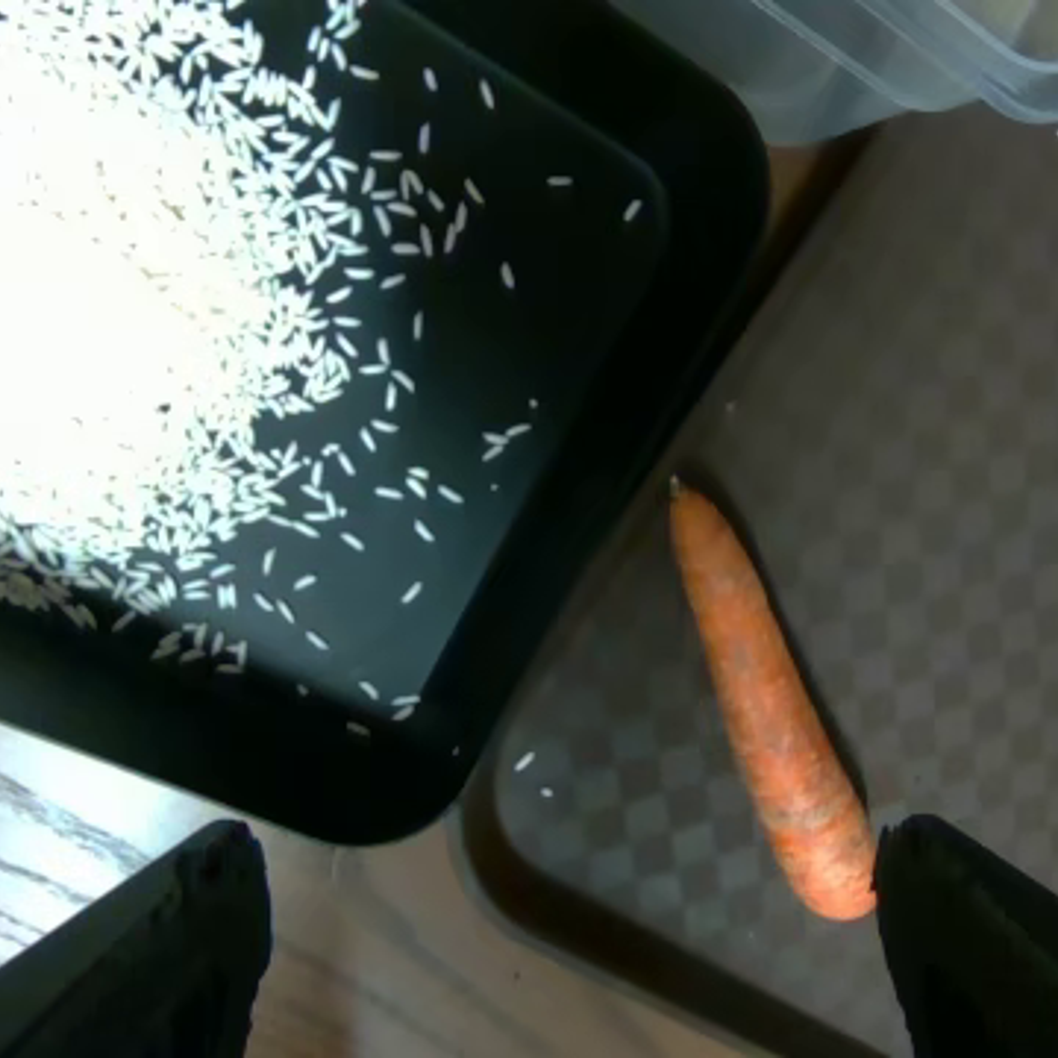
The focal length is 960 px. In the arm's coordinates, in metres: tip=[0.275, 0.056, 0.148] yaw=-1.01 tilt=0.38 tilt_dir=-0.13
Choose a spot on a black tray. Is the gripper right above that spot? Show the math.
Black tray: at (633, 127)
Going straight down, the gripper lands at: (411, 563)
Error right in the image: about 0.053 m
Error up in the image: about 0.107 m
Image right, in the arm's axes = (cos(yaw), sin(yaw)) = (cos(-1.01), sin(-1.01)) = (0.532, -0.847)
Image up, in the arm's axes = (-sin(yaw), cos(yaw)) = (0.847, 0.532)
Move = error right * image right + error up * image up = 0.053 * (0.532, -0.847) + 0.107 * (0.847, 0.532) = (0.119, 0.012) m
New position = tip + move = (0.275, 0.056) + (0.119, 0.012) = (0.394, 0.068) m
Distance to move = sqrt(0.119^2 + 0.012^2) = 0.120 m
Lined up (within 0.02 m)? 0.120 >= 0.02, so no
